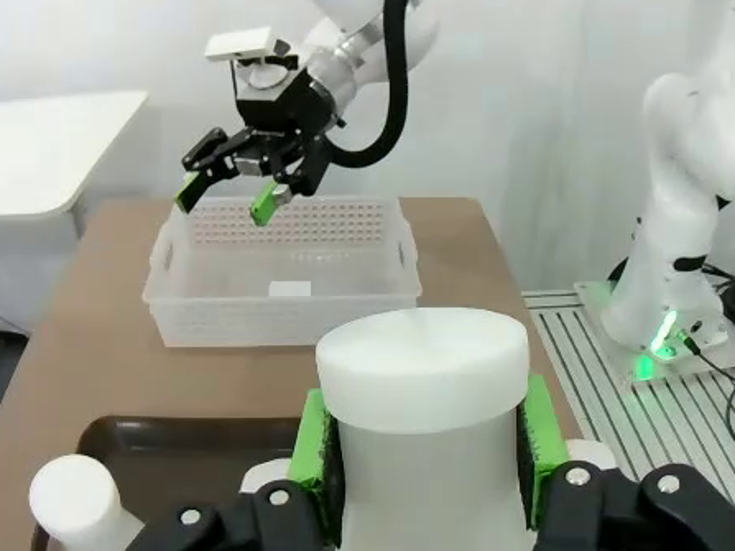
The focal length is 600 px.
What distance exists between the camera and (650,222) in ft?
2.456

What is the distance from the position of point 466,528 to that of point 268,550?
0.053 meters

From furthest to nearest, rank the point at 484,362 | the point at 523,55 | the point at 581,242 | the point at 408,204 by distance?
the point at 581,242
the point at 523,55
the point at 408,204
the point at 484,362

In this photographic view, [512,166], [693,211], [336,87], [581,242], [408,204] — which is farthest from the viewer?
[581,242]

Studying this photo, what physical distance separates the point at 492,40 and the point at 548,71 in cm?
16.3

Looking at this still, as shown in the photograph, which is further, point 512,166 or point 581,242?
point 581,242

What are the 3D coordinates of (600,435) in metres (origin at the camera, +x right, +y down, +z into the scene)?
(0.294, 0.206, 0.700)

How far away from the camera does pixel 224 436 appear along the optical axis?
509 millimetres

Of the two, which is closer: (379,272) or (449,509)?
(449,509)

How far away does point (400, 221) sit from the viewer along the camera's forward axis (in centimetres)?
71.1

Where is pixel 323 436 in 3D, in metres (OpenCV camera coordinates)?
(-0.010, 0.036, 0.130)

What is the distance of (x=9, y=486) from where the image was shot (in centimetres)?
45.6

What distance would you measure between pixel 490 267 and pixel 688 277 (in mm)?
289

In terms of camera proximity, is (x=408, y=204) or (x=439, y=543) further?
(x=408, y=204)

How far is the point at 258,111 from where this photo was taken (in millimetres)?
547

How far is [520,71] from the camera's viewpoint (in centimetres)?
136.0

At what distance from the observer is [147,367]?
1.945 ft

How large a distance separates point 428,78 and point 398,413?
1360 millimetres

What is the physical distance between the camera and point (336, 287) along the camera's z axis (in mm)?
723

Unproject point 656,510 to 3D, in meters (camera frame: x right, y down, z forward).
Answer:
(0.051, 0.043, 0.093)

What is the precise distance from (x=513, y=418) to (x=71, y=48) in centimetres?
153.7

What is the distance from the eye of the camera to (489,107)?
141.6 centimetres

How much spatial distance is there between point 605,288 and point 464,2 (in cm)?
75.4
